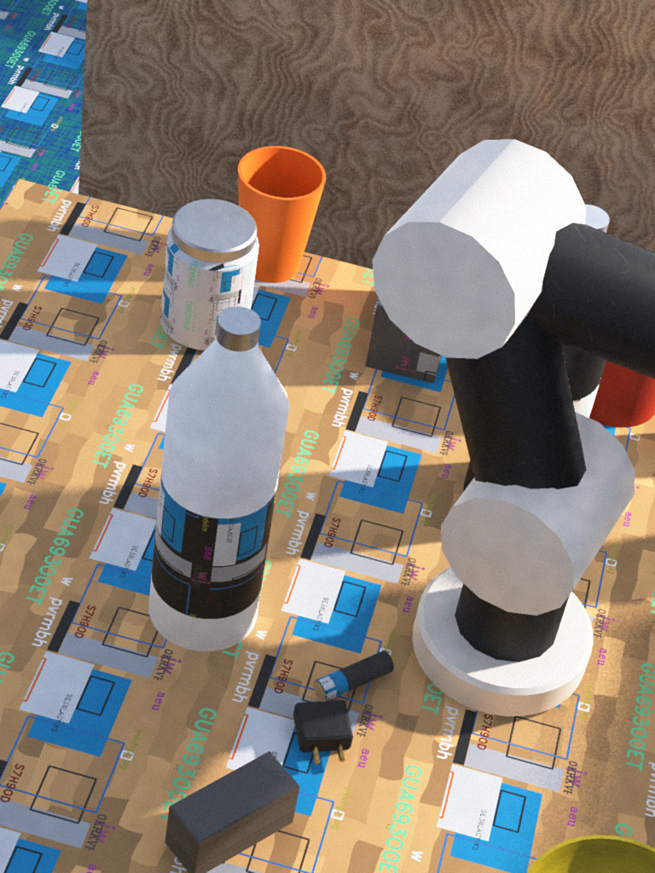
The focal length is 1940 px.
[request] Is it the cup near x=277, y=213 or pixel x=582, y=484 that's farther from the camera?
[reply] The cup near x=277, y=213
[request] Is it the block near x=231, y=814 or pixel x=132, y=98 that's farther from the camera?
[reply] Pixel x=132, y=98
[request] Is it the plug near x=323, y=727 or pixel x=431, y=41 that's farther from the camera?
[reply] Pixel x=431, y=41
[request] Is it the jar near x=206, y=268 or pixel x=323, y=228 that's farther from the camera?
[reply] Pixel x=323, y=228
